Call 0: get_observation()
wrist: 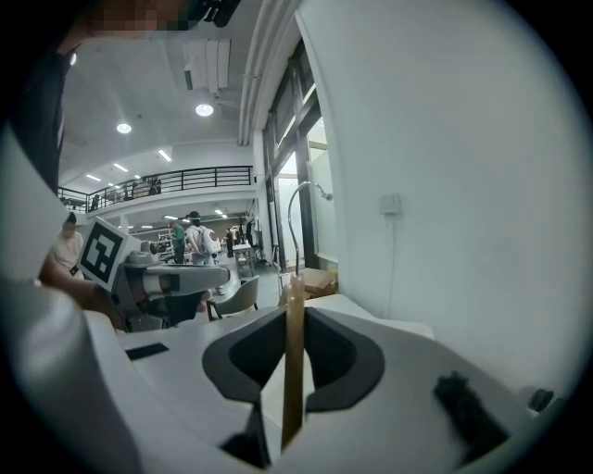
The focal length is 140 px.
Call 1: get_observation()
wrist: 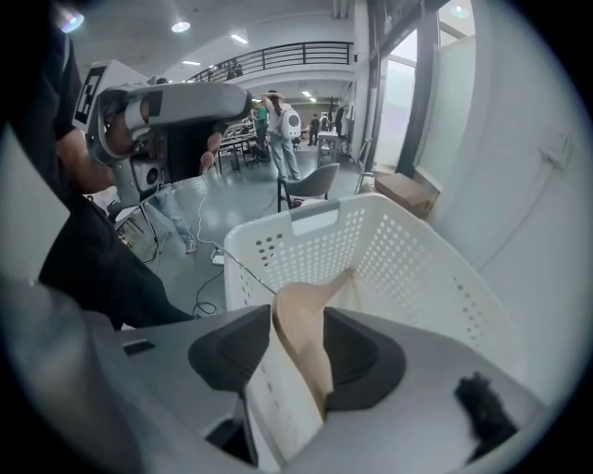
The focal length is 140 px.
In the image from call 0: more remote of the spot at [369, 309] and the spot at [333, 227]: The spot at [333, 227]
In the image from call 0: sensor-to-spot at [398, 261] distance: 0.5 m
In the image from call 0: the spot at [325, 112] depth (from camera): 0.8 m
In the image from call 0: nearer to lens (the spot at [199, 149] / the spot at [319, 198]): The spot at [319, 198]
